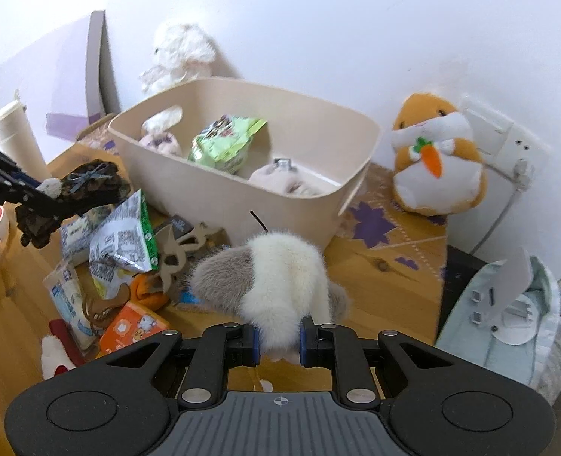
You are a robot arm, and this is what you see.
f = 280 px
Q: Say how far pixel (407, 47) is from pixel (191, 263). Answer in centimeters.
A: I'd say 40.0 cm.
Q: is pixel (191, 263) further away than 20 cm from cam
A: yes
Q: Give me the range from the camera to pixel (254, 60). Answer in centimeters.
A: 43.2 cm, roughly.
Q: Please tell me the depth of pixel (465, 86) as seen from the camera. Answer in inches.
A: The depth is 11.9 in.
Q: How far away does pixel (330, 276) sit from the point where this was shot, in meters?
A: Maybe 0.299 m.
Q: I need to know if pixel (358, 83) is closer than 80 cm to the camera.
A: yes
